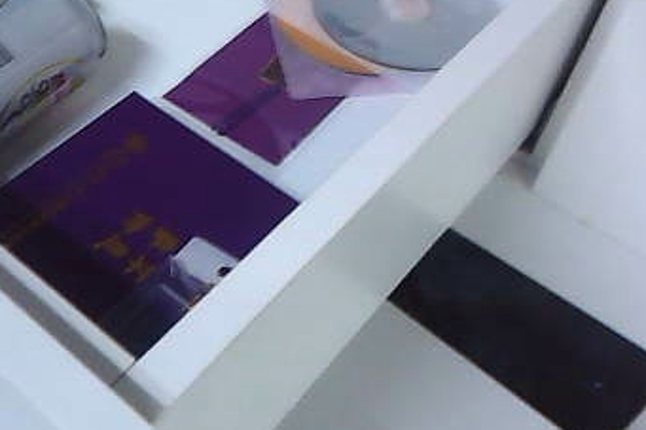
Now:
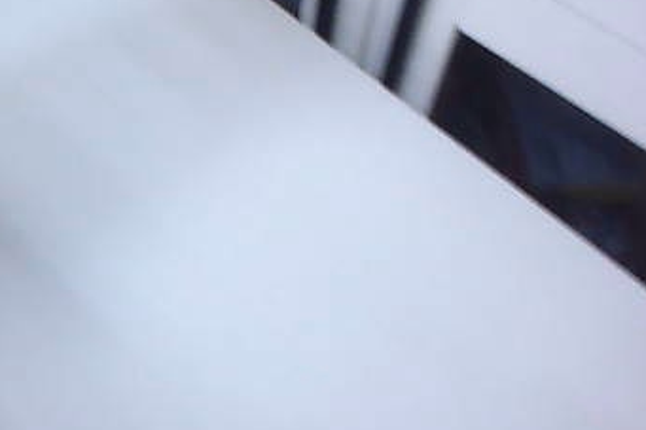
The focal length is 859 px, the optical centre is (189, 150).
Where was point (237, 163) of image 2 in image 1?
hidden
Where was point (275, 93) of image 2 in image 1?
hidden
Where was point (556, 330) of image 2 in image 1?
out of view
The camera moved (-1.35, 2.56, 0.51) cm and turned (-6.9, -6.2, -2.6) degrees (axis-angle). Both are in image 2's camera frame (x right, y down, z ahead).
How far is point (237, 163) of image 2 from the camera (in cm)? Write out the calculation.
Same point in image 1: hidden, so can't triangulate
Depth ≈ 61.4 cm
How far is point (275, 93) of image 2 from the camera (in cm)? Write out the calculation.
Same point in image 1: hidden, so can't triangulate
Depth ≈ 65.0 cm
